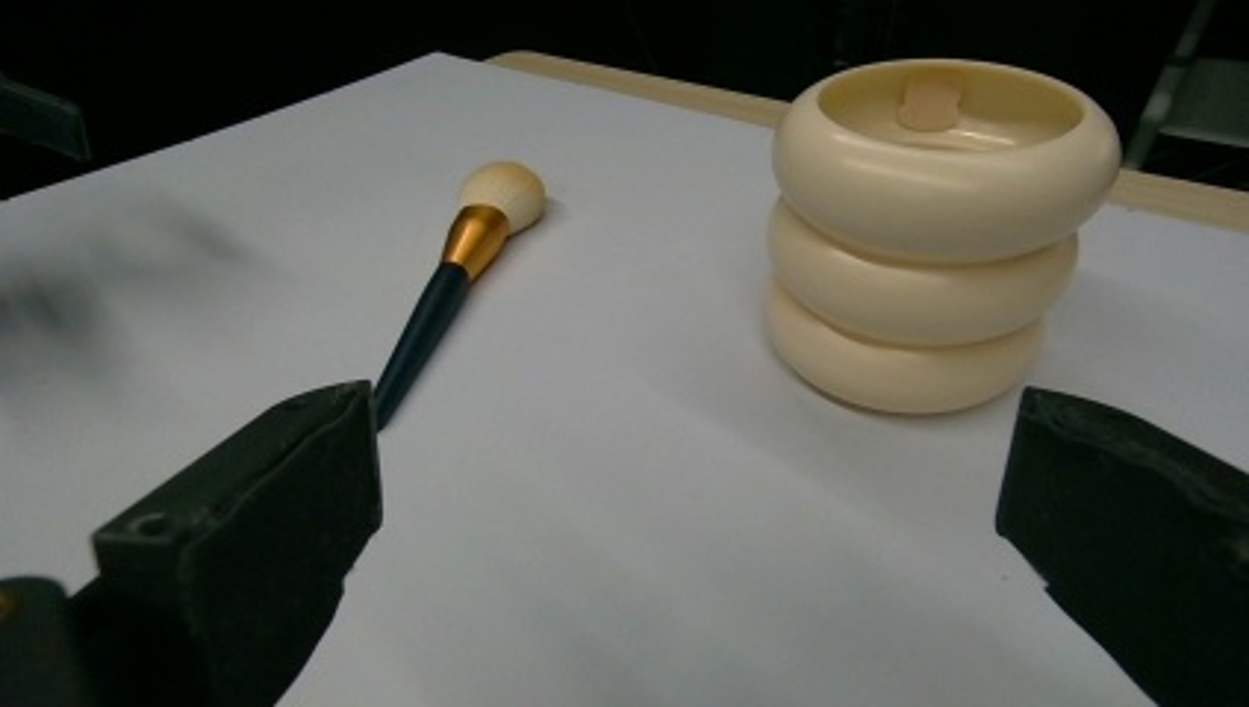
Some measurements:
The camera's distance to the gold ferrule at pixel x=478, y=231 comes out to 32.5 centimeters.
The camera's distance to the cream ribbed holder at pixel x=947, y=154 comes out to 17.9 centimeters.
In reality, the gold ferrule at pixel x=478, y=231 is 2.7 centimeters wide.
